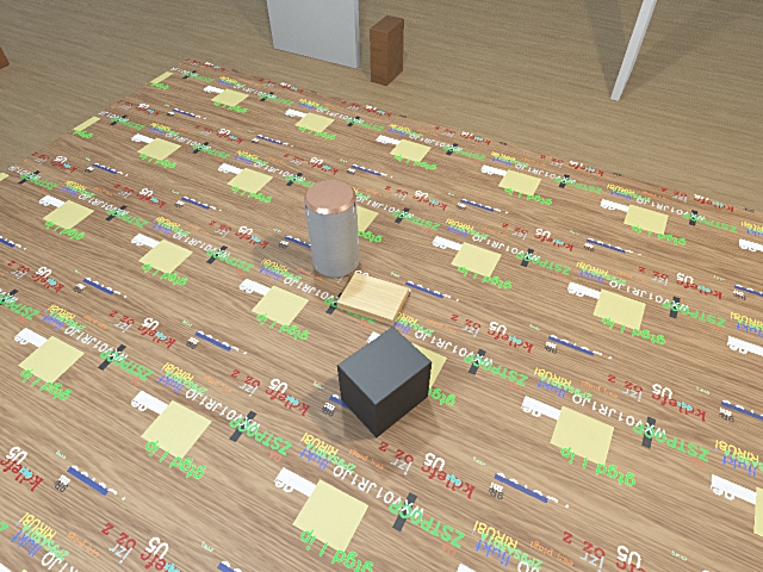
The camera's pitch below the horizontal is 48 degrees.
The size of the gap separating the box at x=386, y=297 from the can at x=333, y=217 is 9 millimetres.
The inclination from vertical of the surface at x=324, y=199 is 90 degrees.
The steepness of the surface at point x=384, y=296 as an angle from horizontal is 0 degrees.
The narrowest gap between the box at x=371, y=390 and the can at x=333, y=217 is 153 millimetres.
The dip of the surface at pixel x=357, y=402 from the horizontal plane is 90 degrees.
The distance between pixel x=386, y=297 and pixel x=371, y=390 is 184 millimetres.
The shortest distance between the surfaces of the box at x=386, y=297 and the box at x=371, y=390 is 55 millimetres.
